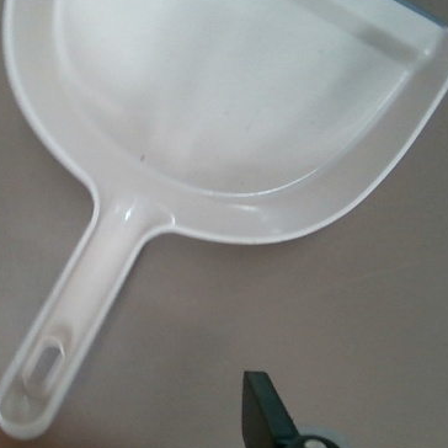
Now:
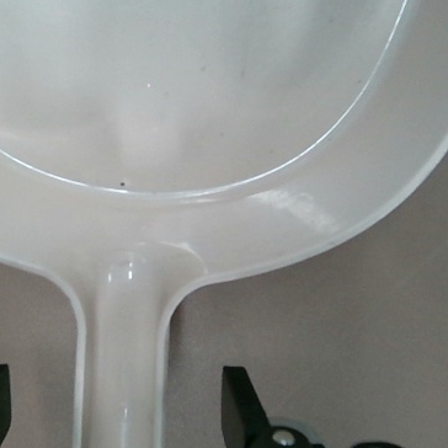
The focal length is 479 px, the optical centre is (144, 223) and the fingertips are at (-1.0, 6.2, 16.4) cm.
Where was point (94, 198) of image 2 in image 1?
[123, 161]
